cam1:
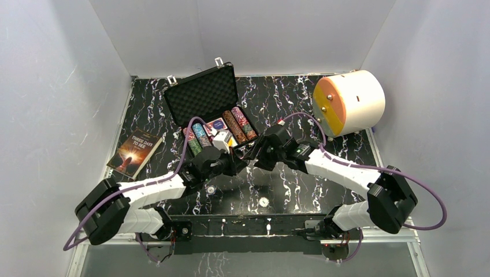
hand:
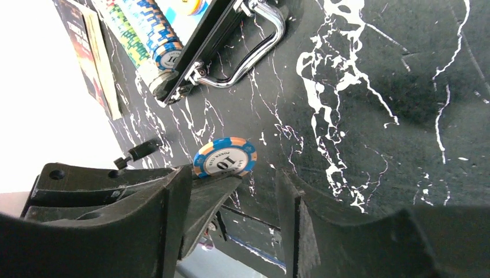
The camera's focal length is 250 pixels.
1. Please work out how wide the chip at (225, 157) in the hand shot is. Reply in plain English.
Just about 3.9 cm.
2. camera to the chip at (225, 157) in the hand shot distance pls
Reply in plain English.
Estimated at 15.2 cm.
